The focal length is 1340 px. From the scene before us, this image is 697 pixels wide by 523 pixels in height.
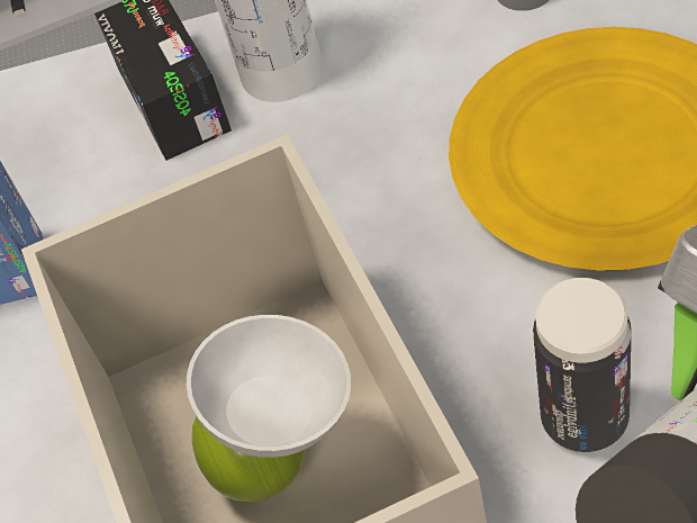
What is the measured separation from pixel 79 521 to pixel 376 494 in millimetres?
220

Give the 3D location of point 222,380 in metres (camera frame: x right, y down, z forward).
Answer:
(-0.086, 0.081, 0.911)

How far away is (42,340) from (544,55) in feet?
1.602

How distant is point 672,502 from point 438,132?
23.62 inches

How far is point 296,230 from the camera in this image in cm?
100.6

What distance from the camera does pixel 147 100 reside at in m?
1.114

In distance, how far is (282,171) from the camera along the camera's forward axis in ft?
3.125

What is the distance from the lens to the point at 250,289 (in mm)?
1037

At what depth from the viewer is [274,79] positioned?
3.832 ft

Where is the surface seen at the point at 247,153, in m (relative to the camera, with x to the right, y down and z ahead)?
(-0.070, -0.075, 0.933)

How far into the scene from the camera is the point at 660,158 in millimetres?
1083

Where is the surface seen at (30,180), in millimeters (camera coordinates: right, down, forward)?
(-282, -72, 1184)

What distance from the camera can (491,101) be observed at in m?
1.136

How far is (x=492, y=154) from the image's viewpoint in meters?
1.105

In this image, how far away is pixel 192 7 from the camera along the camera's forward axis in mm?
2369
